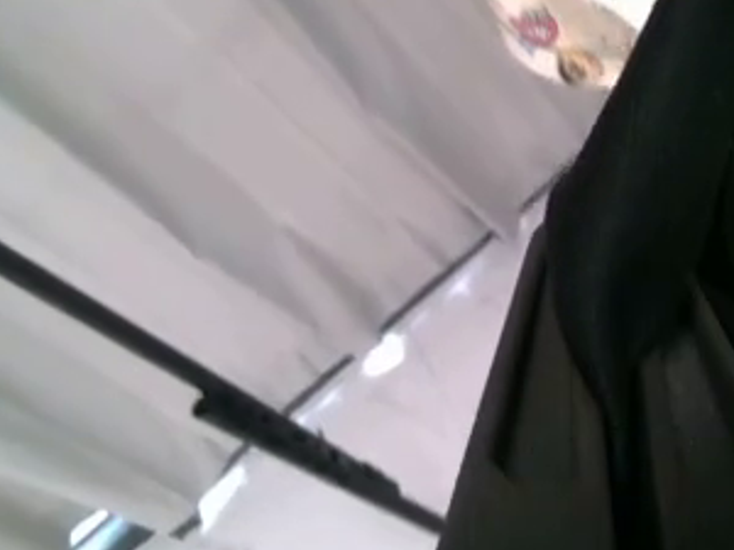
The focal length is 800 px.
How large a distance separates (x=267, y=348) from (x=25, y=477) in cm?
47.8

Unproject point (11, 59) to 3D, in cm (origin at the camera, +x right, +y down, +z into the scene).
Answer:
(-50.6, -31.5, 125.8)

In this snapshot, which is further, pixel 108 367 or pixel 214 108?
pixel 108 367

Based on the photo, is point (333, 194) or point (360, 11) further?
point (333, 194)

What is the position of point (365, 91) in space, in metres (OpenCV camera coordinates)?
(0.005, -0.326, 1.426)

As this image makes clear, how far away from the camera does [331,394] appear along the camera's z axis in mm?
1760

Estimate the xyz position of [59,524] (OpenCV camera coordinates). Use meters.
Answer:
(-0.621, 0.522, 1.802)

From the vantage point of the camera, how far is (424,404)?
1586 mm

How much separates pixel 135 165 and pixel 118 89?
0.133 meters

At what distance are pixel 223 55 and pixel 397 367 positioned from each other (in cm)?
71.4

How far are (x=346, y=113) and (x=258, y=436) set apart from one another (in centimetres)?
83.7

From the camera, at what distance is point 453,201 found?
1652 mm

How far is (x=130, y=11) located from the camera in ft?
4.179

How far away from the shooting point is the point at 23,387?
1.576m

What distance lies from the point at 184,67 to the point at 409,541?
35.43 inches

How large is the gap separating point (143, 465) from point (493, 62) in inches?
42.54

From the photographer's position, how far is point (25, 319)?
1.516 meters

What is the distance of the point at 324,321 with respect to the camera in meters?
1.686

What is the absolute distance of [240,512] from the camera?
1738mm

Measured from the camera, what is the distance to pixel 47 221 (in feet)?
4.627
